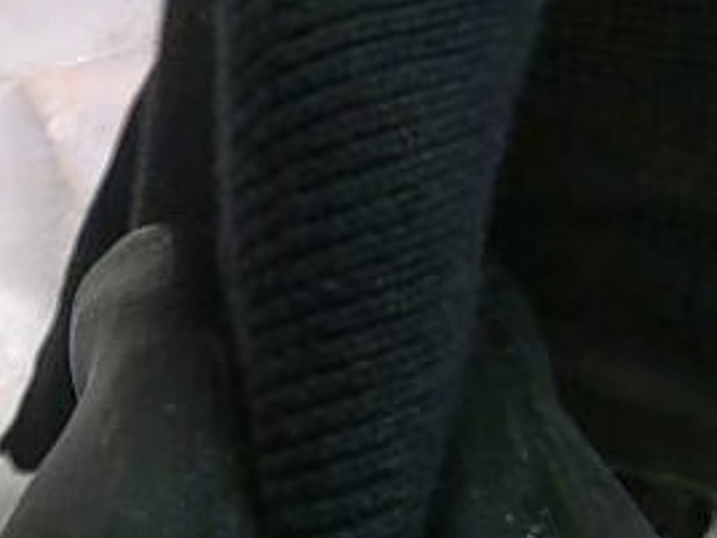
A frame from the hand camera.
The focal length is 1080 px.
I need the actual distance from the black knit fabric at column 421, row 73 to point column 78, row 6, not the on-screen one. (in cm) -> 90.9
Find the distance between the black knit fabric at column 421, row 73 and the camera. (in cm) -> 5.9
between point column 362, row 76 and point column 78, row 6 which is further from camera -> point column 78, row 6
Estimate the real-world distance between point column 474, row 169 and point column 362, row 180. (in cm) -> 0.7
